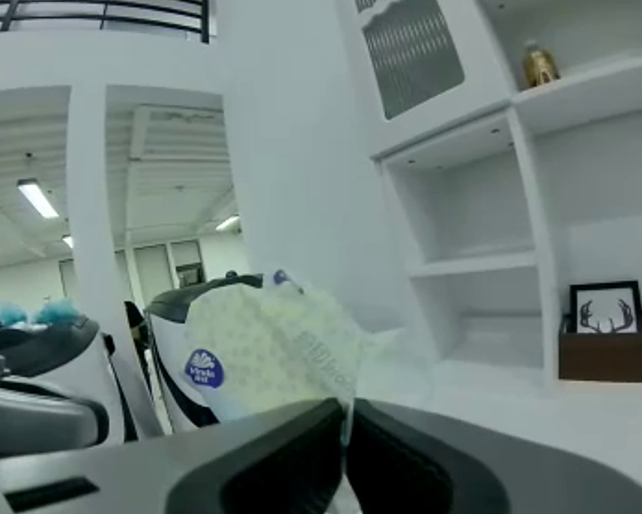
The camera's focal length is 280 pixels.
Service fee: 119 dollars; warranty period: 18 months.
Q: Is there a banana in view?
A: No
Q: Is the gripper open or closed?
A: Closed on a package
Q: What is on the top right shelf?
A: A small gold bottle
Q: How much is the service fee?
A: The service fee is 119 dollars.
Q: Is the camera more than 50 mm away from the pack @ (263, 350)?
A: Yes
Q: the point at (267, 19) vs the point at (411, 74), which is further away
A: The point at (267, 19)
